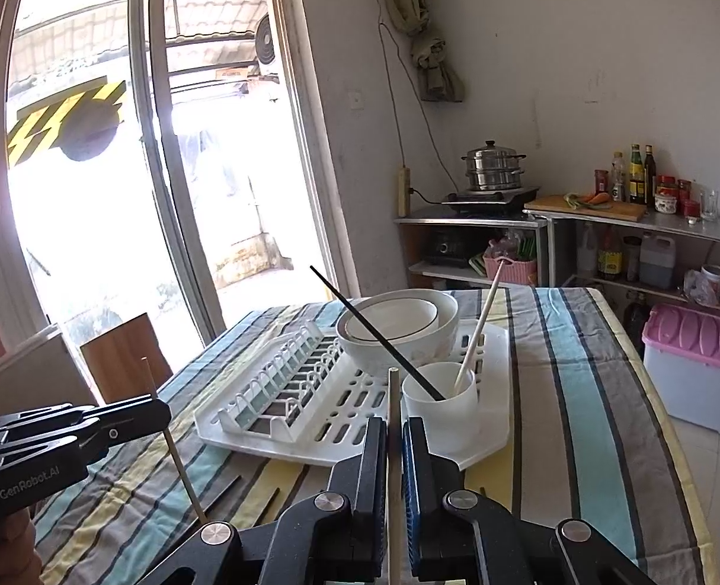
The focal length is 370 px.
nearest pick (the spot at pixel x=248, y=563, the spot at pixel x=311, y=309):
the spot at pixel x=248, y=563
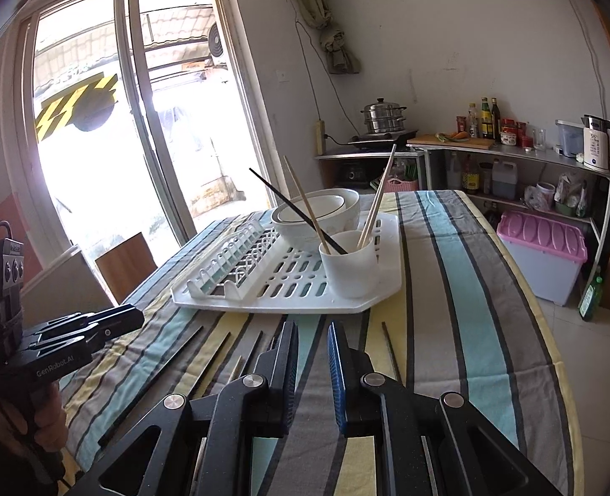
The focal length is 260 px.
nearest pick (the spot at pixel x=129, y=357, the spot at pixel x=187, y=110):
the spot at pixel x=129, y=357
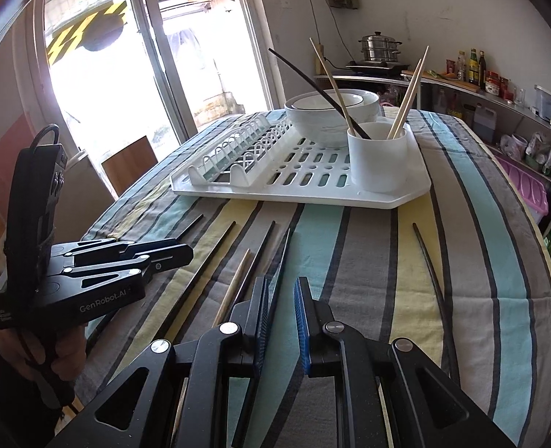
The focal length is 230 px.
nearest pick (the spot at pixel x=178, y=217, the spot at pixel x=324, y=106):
the spot at pixel x=178, y=217
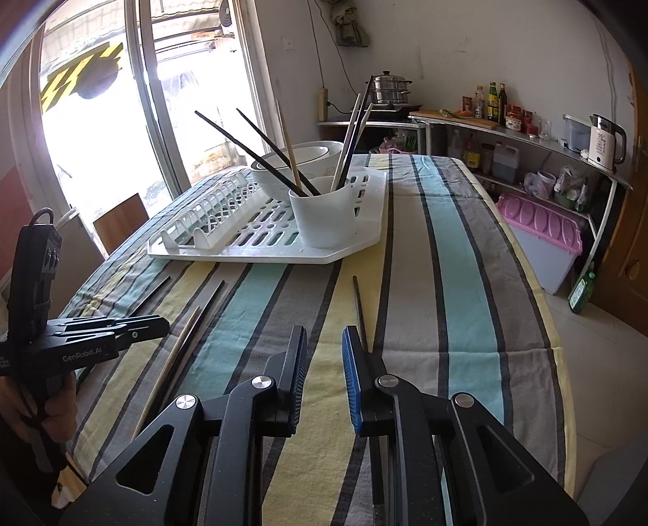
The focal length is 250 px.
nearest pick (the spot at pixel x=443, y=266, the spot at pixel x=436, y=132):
the spot at pixel x=443, y=266
